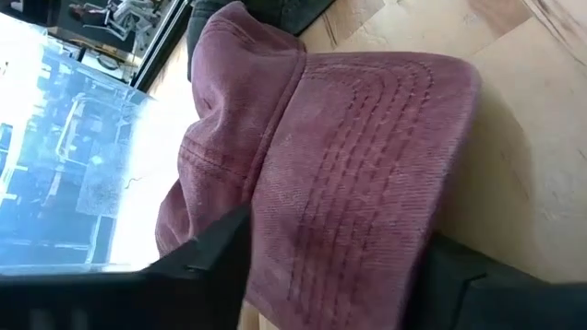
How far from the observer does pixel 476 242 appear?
4.12 inches

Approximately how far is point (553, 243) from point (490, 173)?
2.8 centimetres

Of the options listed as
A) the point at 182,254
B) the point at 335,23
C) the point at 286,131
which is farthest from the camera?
the point at 335,23

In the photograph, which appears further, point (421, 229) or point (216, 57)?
point (216, 57)

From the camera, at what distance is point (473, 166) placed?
0.368 feet

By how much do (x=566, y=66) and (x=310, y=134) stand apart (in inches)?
3.48

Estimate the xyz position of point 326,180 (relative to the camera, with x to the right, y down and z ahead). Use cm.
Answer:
(1.1, 0.5, 9.9)

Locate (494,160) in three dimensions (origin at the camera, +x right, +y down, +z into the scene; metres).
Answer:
(0.073, -0.002, 0.108)

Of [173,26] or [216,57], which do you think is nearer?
[216,57]

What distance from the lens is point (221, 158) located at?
0.414 ft

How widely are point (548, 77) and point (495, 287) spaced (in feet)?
0.29

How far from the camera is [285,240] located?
0.10m

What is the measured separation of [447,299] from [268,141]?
83 mm

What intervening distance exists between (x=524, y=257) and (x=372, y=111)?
2.65 inches

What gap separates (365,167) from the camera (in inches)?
3.60

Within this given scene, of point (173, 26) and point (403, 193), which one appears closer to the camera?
point (403, 193)

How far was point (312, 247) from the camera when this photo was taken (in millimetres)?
97

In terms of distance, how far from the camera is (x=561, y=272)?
8.6 cm

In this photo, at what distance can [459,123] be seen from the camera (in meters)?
0.08

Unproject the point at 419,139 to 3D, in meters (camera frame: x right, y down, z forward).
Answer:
(0.036, -0.007, 0.084)

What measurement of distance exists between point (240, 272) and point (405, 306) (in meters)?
0.05

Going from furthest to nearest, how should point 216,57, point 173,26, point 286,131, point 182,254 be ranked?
point 173,26 > point 216,57 > point 286,131 > point 182,254

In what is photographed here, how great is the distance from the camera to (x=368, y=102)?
0.328ft
